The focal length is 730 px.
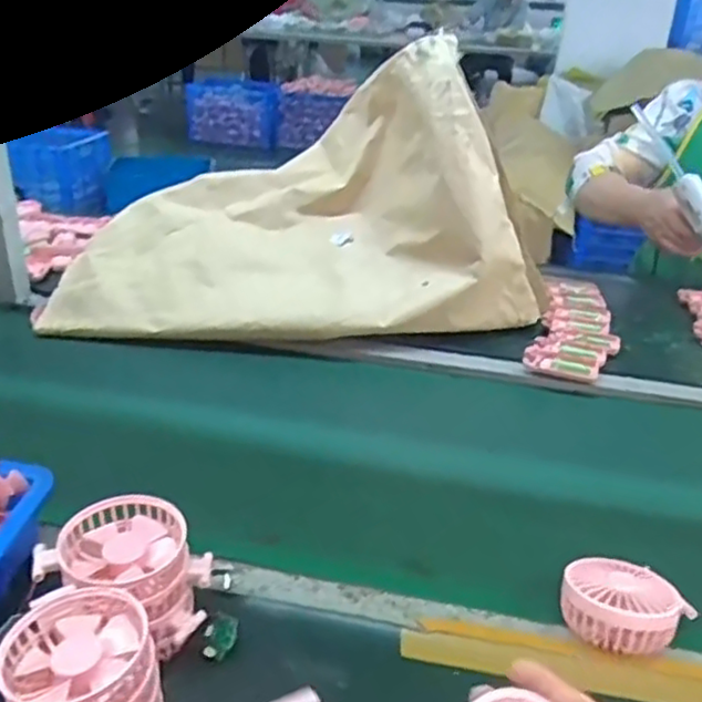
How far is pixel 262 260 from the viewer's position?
1061mm

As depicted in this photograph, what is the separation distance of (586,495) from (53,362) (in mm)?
666

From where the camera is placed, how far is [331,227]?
1.08 meters

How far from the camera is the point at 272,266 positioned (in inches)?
41.45

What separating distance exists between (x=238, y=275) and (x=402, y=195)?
10.21 inches

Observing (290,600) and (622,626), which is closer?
(622,626)

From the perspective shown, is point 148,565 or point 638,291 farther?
point 638,291

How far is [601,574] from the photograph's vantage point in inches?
23.12

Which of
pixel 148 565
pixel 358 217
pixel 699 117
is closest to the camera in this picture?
pixel 148 565

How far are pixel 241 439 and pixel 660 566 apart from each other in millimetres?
455

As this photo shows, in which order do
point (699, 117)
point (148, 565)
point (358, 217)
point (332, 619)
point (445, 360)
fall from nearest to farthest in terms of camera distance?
point (148, 565), point (332, 619), point (445, 360), point (358, 217), point (699, 117)

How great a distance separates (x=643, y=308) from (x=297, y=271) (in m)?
0.52

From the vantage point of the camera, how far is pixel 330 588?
617 millimetres

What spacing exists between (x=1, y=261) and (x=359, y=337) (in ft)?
1.71

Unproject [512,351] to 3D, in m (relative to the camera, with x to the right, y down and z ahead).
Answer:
(0.215, 0.001, 0.976)

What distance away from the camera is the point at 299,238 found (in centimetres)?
107.9

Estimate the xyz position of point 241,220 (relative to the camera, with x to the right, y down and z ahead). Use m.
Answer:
(-0.170, -0.202, 1.135)

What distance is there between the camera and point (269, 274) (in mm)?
1048

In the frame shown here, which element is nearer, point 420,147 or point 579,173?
point 420,147

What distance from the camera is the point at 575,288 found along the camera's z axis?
1121 millimetres

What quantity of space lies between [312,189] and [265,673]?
75.9cm

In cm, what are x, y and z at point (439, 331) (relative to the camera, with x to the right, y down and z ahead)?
(12.1, -2.7, 100.6)

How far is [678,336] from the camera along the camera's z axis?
1.03m
